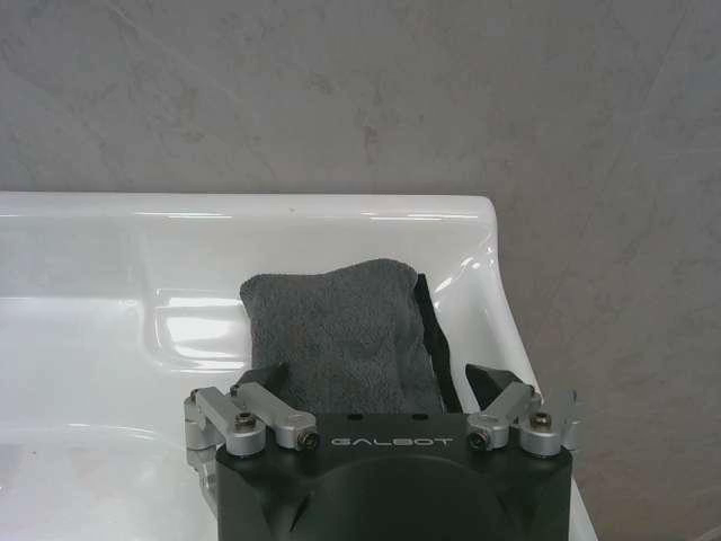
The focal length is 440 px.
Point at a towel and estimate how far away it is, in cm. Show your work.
Location: (338, 329)
Edges: (251, 357), (441, 332)
Size in the image = sqrt((441 - 251)**2 + (357 - 332)**2) = 192 px
Real size ~ 10.5 cm
Depth = focal length * real size / size in the image = 440 * 10.5 / 192 = 24.1 cm
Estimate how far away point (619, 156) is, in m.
0.271
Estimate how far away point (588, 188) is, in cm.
28.7
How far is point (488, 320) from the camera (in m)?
0.248
